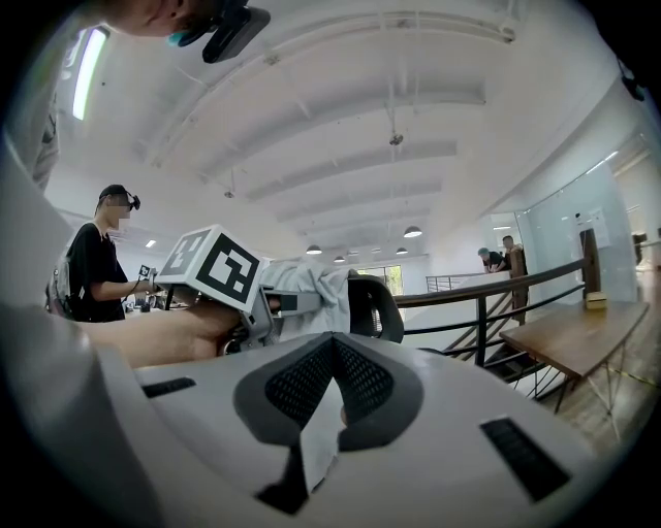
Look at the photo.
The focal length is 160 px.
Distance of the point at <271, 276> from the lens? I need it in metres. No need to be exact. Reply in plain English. The z-distance from the camera to the point at <271, 276> is 0.25 m.
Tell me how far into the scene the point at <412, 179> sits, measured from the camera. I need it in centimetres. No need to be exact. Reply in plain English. Measured from the camera, the point at <412, 179> is 335 cm away.
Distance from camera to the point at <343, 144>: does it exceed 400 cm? No.
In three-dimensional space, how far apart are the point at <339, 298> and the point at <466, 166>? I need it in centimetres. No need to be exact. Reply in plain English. The point at <339, 298> and the point at <466, 166> sit about 385 cm from each other.
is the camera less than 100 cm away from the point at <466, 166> No.
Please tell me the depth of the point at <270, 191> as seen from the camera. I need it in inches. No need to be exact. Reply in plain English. In this image, the depth of the point at <270, 191> is roughly 147 in.
